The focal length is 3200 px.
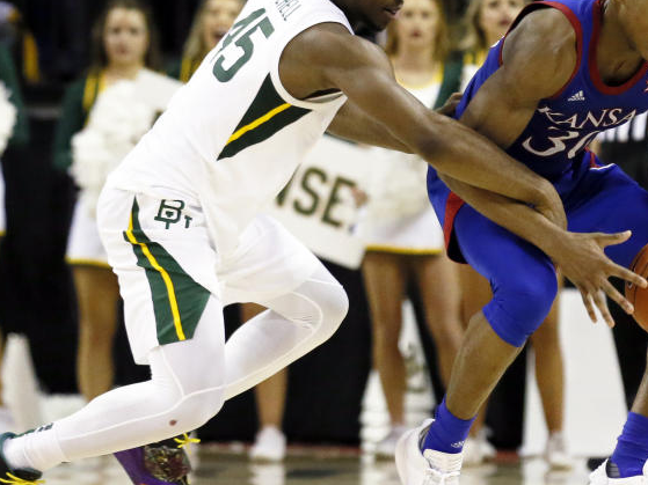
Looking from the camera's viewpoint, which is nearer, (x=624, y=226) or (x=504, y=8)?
(x=624, y=226)

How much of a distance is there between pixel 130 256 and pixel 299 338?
0.68 meters

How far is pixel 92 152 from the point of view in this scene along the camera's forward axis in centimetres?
1452

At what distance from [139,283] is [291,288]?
0.61m

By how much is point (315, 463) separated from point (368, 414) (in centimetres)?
91

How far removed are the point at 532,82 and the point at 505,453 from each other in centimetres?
782

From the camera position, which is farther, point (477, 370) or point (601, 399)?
point (601, 399)

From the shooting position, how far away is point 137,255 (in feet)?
27.3

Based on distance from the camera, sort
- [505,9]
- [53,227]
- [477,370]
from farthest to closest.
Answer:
1. [53,227]
2. [505,9]
3. [477,370]

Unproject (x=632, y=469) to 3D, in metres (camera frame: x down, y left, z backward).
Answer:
(0.59, -0.81, -8.36)

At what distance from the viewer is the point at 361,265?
1528 cm

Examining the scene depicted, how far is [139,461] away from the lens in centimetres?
862

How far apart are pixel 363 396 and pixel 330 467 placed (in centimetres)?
177

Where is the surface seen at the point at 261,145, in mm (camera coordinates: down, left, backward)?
(-254, 163, -8363)

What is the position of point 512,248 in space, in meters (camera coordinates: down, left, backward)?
(0.01, -0.48, -8.18)

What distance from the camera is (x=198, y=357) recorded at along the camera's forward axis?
26.5ft

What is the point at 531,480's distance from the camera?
12.9 m

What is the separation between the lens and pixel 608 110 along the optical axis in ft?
27.2

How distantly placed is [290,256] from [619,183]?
93 cm

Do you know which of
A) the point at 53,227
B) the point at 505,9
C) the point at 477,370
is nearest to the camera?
the point at 477,370

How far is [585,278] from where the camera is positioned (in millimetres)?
7638

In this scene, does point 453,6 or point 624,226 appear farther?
point 453,6

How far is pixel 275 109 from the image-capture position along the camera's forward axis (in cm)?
825
